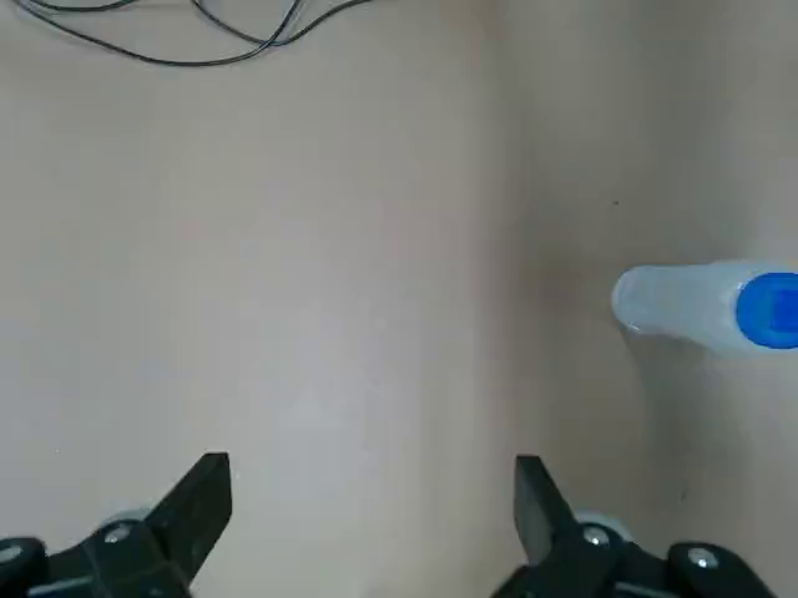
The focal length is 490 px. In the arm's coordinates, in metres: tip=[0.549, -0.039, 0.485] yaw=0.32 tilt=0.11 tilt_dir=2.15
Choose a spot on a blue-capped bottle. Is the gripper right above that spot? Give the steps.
Blue-capped bottle: pixel (727, 305)
Going straight down, the gripper lands at: (411, 335)
Gap right in the image ≈ 0.275 m
Gap up in the image ≈ 0.045 m
Image right, in the arm's axes = (cos(yaw), sin(yaw)) = (cos(0.32), sin(0.32)) = (0.949, 0.315)
Image up, in the arm's axes = (-sin(yaw), cos(yaw)) = (-0.315, 0.949)
Move = gap right × image right + gap up × image up = 0.275 × (0.949, 0.315) + 0.045 × (-0.315, 0.949) = (0.247, 0.129) m
New position = tip + move = (0.549, -0.039) + (0.247, 0.129) = (0.796, 0.090) m
Length of the move = √(0.247² + 0.129²) = 0.279 m
Lined up (within 0.02 m)? 0.279 ≥ 0.02, so no
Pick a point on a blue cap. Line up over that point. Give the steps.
Blue cap: pixel (768, 298)
Going straight down, the gripper lands at: (411, 335)
Gap right in the image ≈ 0.291 m
Gap up in the image ≈ 0.051 m
Image right, in the arm's axes = (cos(yaw), sin(yaw)) = (cos(0.32), sin(0.32)) = (0.949, 0.315)
Image up, in the arm's axes = (-sin(yaw), cos(yaw)) = (-0.315, 0.949)
Move = gap right × image right + gap up × image up = 0.291 × (0.949, 0.315) + 0.051 × (-0.315, 0.949) = (0.260, 0.140) m
New position = tip + move = (0.549, -0.039) + (0.260, 0.140) = (0.809, 0.101) m
Length of the move = √(0.260² + 0.140²) = 0.295 m
Lined up to begin with (within 0.02 m)? 0.295 ≥ 0.02, so no
